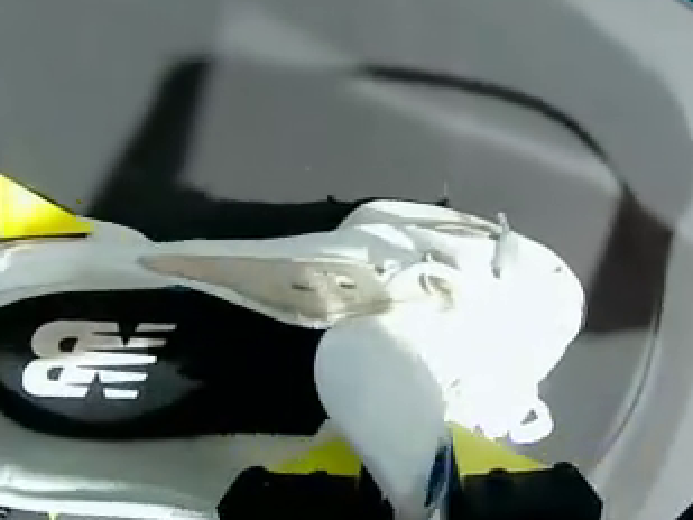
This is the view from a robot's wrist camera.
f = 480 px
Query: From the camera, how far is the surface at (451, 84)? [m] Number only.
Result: 0.239
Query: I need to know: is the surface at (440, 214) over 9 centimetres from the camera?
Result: yes
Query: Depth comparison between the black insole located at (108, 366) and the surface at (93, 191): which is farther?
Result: surface at (93, 191)
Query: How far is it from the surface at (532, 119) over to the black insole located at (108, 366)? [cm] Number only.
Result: 25.7
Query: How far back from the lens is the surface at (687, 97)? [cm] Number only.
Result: 33.5
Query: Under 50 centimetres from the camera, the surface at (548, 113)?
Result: yes
